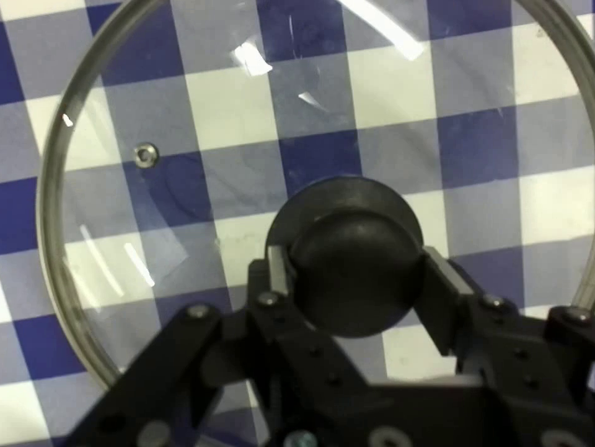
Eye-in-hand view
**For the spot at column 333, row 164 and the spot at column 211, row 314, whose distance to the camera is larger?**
The spot at column 333, row 164.

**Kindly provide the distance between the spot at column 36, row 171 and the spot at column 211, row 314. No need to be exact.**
0.19 m.

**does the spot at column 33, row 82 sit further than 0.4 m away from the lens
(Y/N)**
N.

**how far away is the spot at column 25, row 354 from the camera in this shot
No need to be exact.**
0.27 m.

